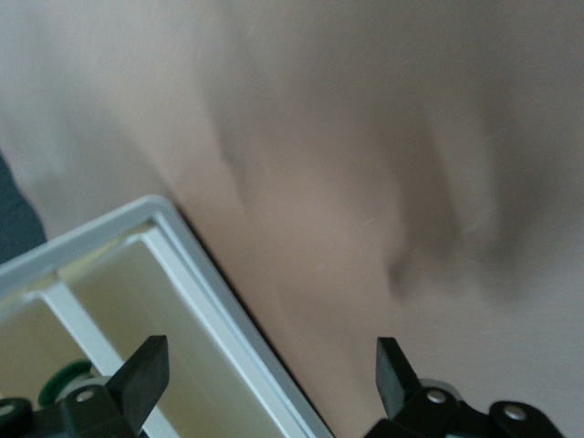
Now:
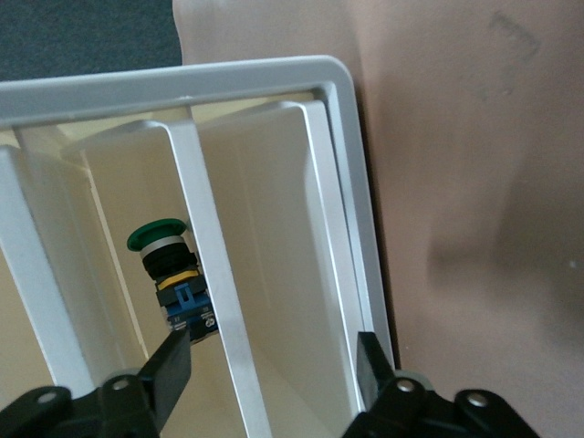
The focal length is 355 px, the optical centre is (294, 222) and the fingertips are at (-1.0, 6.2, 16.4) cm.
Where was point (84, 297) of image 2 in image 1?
out of view
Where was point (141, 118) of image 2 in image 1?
[18, 294]
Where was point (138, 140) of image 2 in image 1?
[21, 314]
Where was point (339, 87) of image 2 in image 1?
[164, 212]
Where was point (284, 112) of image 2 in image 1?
[130, 245]
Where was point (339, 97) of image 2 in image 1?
[167, 219]
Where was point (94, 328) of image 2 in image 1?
out of view
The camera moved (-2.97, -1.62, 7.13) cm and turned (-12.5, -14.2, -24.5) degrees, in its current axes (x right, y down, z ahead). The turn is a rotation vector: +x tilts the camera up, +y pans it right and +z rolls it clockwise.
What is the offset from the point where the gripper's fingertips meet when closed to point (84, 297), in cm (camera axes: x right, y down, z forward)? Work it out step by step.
Match in image 1: out of view, so can't triangulate
Estimated depth: about 17.3 cm
Right of the camera: about -10.4 cm
Down from the camera: about 3.7 cm
From the fingertips = (right, down, depth) - fingertips = (-10.4, 3.7, 17.3) - (-1.0, 6.2, 16.4) = (-9.4, -2.5, 0.9) cm
Between the fingers? no
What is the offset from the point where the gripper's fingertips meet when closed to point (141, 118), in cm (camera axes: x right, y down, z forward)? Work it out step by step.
Match in image 1: (18, 294)
Lens distortion: small
Corrected for the turn = (18, 294) rotated by (12.5, 14.2, 24.5) degrees = (145, 125)
Shift in y = 125 - 118 = 7 px, too small to triangulate
Estimated depth: about 14.7 cm
Right of the camera = (x - centre x) * depth / focal length = (141 - 294) * 14.7 / 355 = -6.3 cm
Down from the camera = (y - centre y) * depth / focal length = (118 - 222) * 14.7 / 355 = -4.3 cm
From the fingertips = (right, down, depth) - fingertips = (-6.3, -4.3, 14.7) - (-1.0, 6.2, 16.4) = (-5.3, -10.5, -1.7) cm
Between the fingers? no
